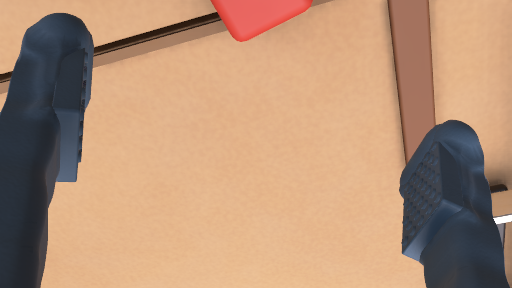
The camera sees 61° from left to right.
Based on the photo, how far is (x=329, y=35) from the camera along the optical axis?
0.309 meters

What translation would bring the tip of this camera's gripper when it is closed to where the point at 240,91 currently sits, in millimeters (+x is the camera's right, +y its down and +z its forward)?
(-14, -29, 201)

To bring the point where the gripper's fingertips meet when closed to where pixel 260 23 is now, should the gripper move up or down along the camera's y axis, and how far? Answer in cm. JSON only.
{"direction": "up", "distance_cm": 6.0}

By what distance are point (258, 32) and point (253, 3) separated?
0.060ft

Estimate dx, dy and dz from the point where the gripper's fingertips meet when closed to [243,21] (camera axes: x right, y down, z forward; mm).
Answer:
(-9, -61, 122)

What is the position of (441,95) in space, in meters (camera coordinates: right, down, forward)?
(0.144, -0.038, 0.338)

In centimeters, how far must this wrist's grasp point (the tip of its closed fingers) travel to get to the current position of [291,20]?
18.5

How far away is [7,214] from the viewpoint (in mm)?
70

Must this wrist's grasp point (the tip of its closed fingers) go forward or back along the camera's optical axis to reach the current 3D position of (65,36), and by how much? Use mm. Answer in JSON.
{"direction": "back", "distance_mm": 26}

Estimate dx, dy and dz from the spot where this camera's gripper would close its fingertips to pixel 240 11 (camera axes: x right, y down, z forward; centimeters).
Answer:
(-1.1, -6.6, 11.8)

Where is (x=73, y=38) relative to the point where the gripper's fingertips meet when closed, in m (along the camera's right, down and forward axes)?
(-0.048, -0.016, -0.025)

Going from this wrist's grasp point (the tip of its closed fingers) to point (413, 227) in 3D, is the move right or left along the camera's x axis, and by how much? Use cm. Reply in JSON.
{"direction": "right", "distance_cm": 4.0}

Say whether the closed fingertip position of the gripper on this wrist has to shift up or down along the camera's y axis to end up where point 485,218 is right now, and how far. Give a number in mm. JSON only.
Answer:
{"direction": "down", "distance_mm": 29}

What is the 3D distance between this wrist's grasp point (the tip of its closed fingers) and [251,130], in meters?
0.223

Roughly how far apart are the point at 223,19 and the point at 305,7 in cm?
4.9

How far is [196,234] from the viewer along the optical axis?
0.432 meters

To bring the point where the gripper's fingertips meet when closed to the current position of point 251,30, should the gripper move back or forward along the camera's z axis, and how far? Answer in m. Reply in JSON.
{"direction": "forward", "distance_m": 0.125}

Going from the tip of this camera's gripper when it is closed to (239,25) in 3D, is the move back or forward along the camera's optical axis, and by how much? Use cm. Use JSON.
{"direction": "forward", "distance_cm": 12.3}

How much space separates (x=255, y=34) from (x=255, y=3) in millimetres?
20

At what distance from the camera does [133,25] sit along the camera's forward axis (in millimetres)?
305
